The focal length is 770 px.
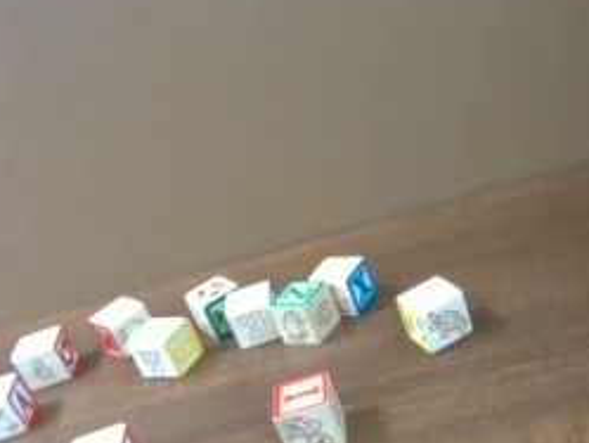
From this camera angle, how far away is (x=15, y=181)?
0.647 m

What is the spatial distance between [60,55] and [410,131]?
0.259 metres

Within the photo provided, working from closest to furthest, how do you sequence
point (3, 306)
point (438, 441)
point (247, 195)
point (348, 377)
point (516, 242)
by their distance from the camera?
point (438, 441) → point (348, 377) → point (516, 242) → point (247, 195) → point (3, 306)

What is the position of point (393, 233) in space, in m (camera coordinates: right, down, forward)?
(0.079, 0.009, 0.605)

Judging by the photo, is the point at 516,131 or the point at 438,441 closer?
the point at 438,441

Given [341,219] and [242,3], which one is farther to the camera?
[341,219]

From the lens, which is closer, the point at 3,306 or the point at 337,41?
the point at 337,41

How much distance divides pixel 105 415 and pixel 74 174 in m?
0.211

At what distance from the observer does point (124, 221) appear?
65.6 centimetres

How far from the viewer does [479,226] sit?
0.567 meters

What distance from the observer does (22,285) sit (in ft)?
2.253

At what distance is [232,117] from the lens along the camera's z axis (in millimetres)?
611

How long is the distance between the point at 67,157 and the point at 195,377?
0.220 metres

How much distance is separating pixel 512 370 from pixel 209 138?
1.043 ft

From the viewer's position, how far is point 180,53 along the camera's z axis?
594 mm

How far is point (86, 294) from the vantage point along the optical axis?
68.8 centimetres

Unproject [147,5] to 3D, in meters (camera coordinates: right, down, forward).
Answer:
(-0.098, -0.150, 0.581)

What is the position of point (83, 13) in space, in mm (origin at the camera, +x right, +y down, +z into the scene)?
(-142, -145, 588)

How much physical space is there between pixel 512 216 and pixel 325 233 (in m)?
0.161

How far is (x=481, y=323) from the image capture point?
1.479 ft

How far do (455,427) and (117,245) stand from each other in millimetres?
374

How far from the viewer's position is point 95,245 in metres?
0.667

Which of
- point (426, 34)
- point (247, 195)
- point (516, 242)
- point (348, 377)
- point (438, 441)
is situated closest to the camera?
point (438, 441)
